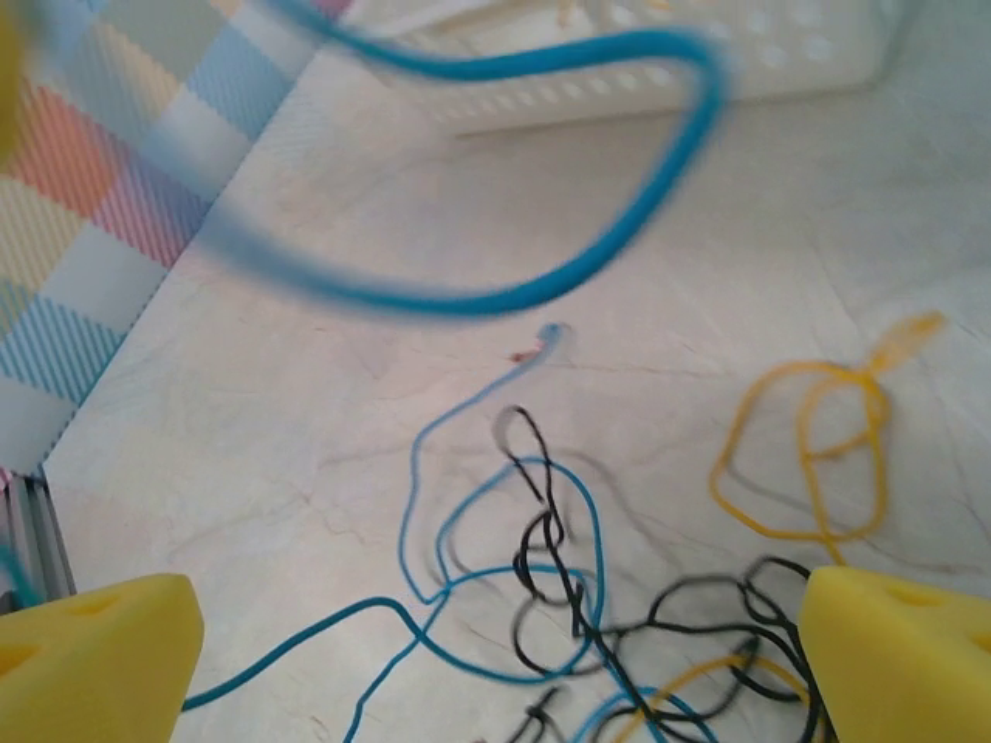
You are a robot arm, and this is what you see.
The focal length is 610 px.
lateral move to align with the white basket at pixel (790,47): Right by 9.6 centimeters.
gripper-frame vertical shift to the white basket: Up by 8.1 centimeters.
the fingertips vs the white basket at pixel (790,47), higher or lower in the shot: Lower.
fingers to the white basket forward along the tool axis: 15.6 centimeters.
